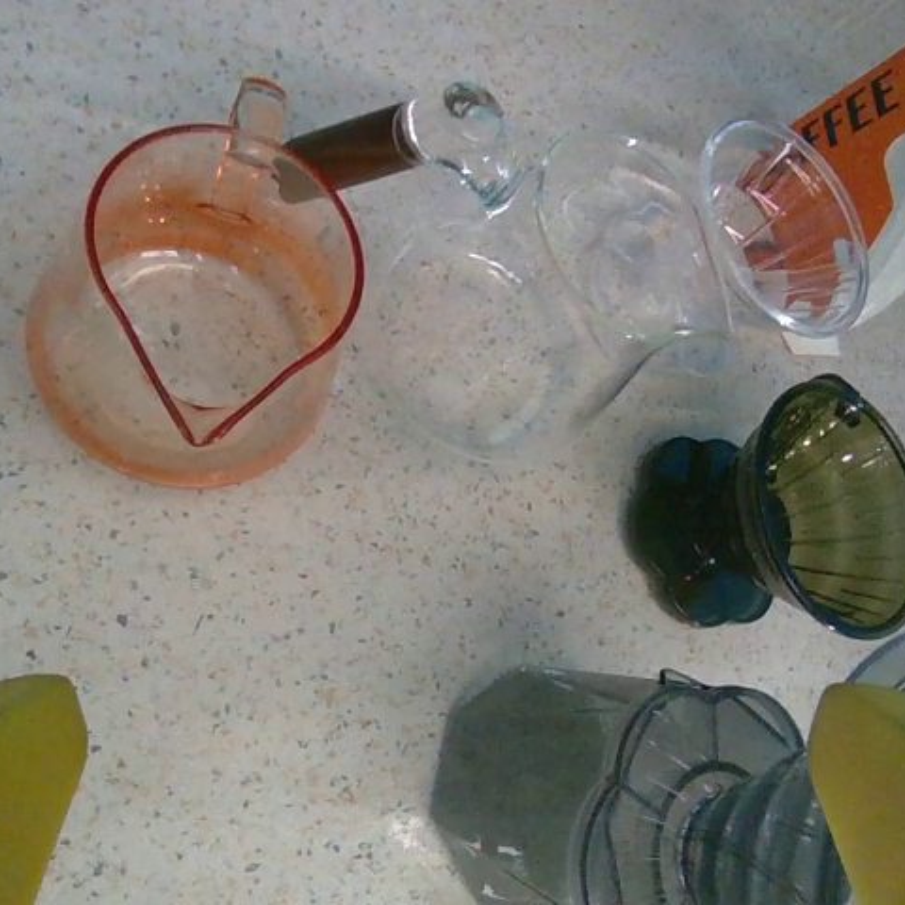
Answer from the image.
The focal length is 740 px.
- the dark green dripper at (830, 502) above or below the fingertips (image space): above
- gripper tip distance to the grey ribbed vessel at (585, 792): 0.130 metres
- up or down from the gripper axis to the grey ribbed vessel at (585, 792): down
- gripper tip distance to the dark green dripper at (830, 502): 0.309 metres
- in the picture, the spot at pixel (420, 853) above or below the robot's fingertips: below
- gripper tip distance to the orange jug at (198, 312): 0.224 metres
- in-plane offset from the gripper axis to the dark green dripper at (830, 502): 0.180 metres to the right; 0.103 metres down
